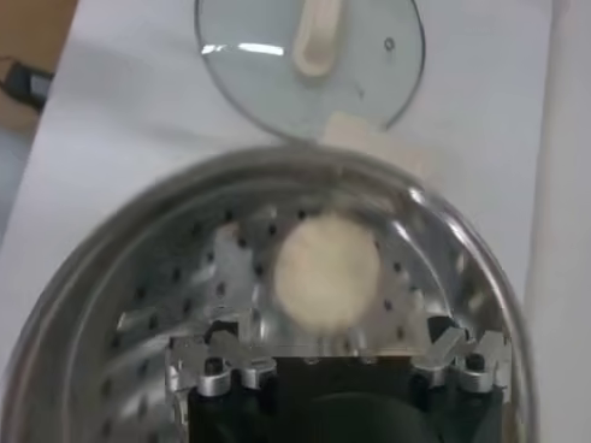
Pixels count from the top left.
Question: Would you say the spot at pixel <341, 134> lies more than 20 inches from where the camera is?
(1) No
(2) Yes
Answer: 1

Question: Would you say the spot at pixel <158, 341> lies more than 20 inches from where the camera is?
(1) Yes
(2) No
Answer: 2

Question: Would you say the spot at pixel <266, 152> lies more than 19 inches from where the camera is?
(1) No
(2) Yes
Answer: 1

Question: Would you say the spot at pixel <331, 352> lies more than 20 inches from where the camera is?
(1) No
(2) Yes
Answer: 1

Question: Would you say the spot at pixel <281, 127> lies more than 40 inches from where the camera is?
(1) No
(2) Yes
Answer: 1

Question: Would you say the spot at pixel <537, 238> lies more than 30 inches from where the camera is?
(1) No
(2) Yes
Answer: 1

